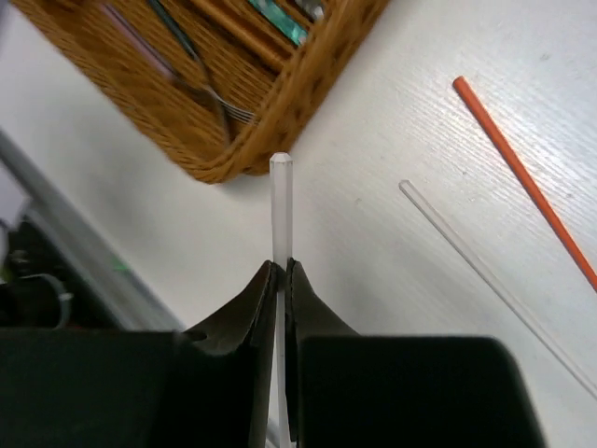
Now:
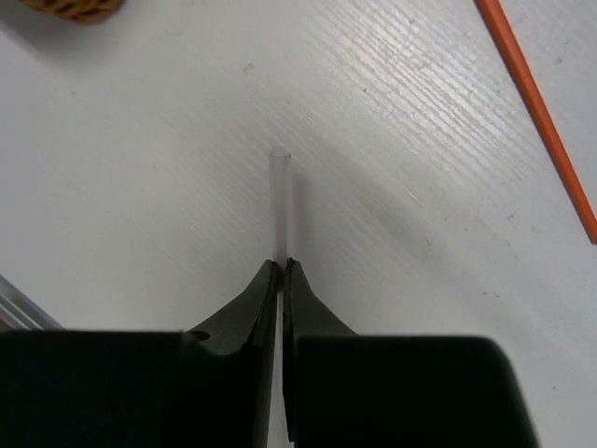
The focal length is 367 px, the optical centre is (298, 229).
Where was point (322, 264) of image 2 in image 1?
[410, 329]
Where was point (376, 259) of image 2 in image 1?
[450, 326]
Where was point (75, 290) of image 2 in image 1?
hidden
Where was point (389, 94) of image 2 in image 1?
[452, 216]
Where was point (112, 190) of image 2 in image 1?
hidden
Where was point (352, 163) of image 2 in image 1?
[429, 260]
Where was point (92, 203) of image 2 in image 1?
hidden
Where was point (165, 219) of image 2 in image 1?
hidden
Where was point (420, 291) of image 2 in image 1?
hidden
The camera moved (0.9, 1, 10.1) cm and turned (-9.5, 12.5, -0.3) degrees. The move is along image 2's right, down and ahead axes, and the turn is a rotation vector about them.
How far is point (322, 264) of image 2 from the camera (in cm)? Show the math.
In image 1: (410, 329)
Lens distortion: small
With the camera's turn undone = (410, 329) rotated by (9.5, -12.5, 0.3) degrees = (324, 263)
Parallax in x = 324 - 322 = 2 px, too small to triangulate
Estimated depth ≈ 19.5 cm
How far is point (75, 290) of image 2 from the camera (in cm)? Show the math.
In image 1: hidden, so can't triangulate
Estimated depth ≈ 22.7 cm
